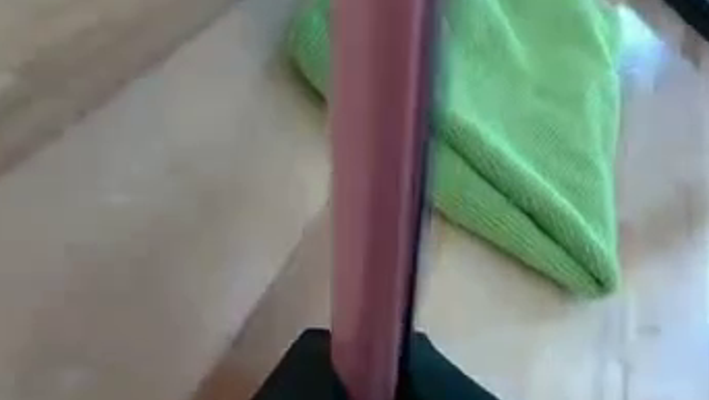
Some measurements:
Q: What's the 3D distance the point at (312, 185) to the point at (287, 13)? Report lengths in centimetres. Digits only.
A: 8.2
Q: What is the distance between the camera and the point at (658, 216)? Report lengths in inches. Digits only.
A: 13.7
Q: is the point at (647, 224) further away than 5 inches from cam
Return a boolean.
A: True
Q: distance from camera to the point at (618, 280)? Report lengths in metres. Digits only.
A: 0.291
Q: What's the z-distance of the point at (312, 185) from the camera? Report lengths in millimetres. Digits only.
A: 216
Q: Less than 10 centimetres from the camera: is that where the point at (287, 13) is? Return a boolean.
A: False
